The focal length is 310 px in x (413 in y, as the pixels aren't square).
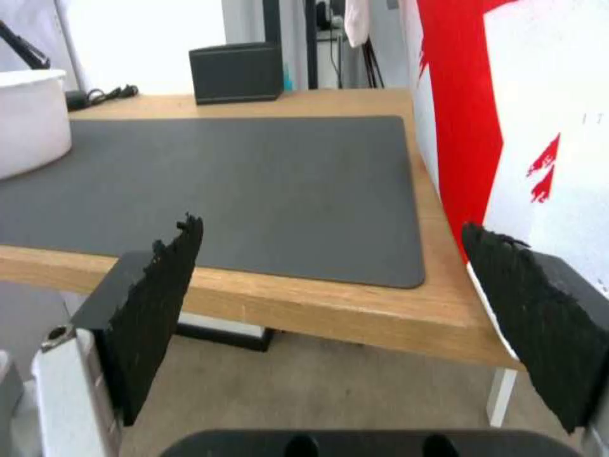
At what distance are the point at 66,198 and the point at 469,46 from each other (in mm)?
449

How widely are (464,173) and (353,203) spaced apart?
5.66 inches

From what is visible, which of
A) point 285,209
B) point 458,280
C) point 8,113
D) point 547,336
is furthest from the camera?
point 8,113

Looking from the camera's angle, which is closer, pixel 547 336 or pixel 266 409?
pixel 547 336

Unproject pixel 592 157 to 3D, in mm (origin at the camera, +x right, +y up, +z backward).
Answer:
(127, 24, -137)

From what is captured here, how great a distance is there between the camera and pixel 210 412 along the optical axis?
1.052 metres

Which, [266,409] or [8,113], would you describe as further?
[266,409]

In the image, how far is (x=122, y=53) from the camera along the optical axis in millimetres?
937

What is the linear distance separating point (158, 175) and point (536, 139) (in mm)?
418

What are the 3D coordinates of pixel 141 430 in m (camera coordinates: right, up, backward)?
(-0.558, -0.509, -1.020)

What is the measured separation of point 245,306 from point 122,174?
30.3cm

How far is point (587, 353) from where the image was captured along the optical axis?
0.242ft

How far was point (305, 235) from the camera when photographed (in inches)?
11.33

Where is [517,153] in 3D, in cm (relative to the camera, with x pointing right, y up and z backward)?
(10.6, 2.8, -15.5)

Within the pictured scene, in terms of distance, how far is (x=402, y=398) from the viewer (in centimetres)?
105.3

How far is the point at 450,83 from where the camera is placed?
0.616ft

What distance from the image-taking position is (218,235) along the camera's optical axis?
0.296 metres

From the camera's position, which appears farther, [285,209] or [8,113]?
[8,113]

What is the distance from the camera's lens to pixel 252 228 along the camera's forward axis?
30.4cm

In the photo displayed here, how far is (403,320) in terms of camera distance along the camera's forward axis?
212mm

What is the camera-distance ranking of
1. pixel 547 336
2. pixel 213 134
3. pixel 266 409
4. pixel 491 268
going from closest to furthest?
pixel 547 336 < pixel 491 268 < pixel 213 134 < pixel 266 409

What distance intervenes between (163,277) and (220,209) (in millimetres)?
250

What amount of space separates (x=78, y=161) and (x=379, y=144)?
0.471 m
